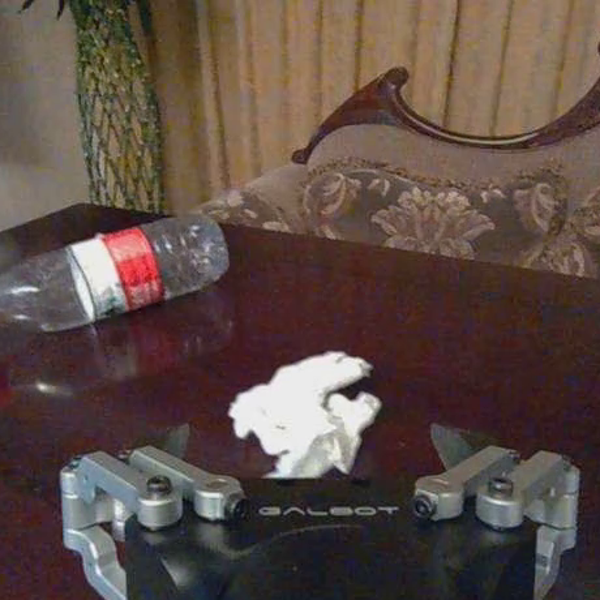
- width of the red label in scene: 2.9 centimetres
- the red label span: 5.9 centimetres
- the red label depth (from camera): 38.6 centimetres
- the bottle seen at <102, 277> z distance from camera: 37.6 centimetres
